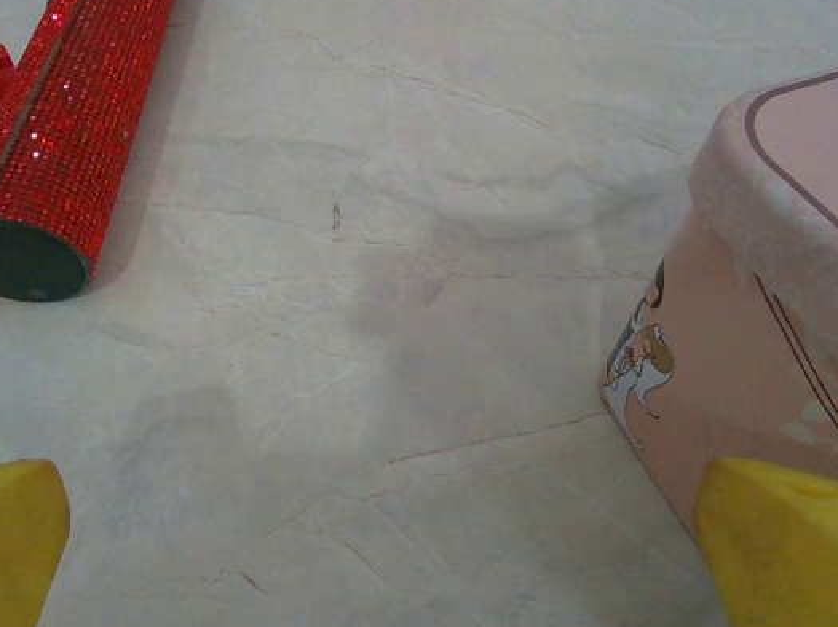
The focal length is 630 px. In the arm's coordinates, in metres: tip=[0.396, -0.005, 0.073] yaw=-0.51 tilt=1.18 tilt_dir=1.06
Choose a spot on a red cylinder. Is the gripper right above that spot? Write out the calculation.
Red cylinder: at (26, 220)
Going straight down, the gripper lands at: (374, 591)
Error right in the picture ≈ -0.088 m
Error up in the picture ≈ 0.076 m
Picture right, in the arm's axes = (cos(yaw), sin(yaw)) = (cos(-0.51), sin(-0.51)) = (0.873, -0.488)
Picture up, in the arm's axes = (-sin(yaw), cos(yaw)) = (0.488, 0.873)
Move = error right * picture right + error up * picture up = -0.088 * (0.873, -0.488) + 0.076 * (0.488, 0.873) = (-0.040, 0.109) m
New position = tip + move = (0.396, -0.005) + (-0.040, 0.109) = (0.356, 0.104) m
Distance to move = sqrt((-0.040)^2 + 0.109^2) = 0.116 m
Lined up (within 0.02 m)? 0.116 >= 0.02, so no
